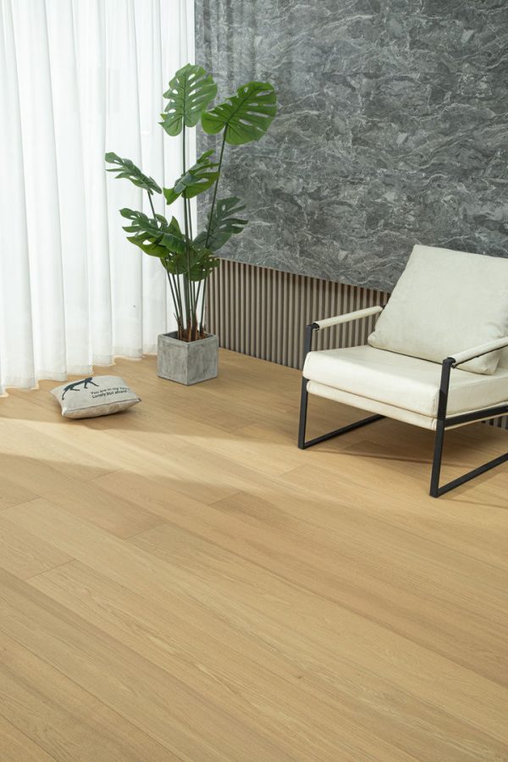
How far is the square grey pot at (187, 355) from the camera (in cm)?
433.6
